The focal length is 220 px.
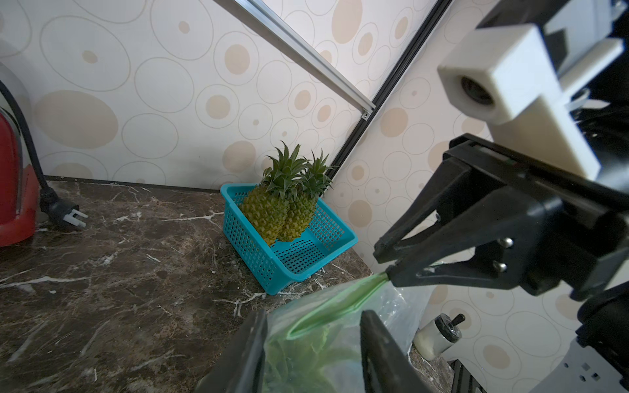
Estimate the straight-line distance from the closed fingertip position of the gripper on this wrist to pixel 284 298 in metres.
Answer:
0.422

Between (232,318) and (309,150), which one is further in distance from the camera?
(309,150)

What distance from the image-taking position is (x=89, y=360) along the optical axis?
256 millimetres

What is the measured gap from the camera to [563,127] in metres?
0.096

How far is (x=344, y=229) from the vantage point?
68.9 centimetres

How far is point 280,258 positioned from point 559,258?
0.511m

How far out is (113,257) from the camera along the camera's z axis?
35.4 centimetres

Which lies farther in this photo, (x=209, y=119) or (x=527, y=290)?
(x=209, y=119)

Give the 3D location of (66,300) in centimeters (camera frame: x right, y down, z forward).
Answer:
(-31.8, 12.7, 28.4)

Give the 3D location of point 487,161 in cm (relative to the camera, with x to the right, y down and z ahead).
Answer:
(11.6, -2.2, 14.5)

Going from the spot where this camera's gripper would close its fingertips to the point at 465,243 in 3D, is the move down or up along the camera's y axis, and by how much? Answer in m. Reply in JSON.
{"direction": "up", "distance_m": 0.026}

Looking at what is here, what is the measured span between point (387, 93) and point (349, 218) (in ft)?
1.574

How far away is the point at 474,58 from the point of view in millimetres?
95

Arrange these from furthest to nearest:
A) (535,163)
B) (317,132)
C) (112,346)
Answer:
(317,132), (112,346), (535,163)

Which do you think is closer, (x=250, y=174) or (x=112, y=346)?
(x=112, y=346)

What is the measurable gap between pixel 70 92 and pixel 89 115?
0.041 meters

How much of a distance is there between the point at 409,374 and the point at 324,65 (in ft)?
2.168

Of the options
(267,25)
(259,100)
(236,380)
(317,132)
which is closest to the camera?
(236,380)

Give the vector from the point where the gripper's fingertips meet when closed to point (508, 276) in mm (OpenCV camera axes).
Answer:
(121, -5, 40)

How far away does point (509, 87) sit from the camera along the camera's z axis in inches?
3.50

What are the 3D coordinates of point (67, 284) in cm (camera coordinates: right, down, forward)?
(-33.1, 11.1, 29.8)

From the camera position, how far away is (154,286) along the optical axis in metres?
0.355

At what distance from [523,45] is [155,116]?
0.580 meters

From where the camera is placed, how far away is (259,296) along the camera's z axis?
450 millimetres

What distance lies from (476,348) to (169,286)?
32.71 inches

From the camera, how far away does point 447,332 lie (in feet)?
1.852

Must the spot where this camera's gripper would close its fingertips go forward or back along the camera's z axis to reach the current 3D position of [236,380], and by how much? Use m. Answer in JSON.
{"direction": "back", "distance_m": 0.034}
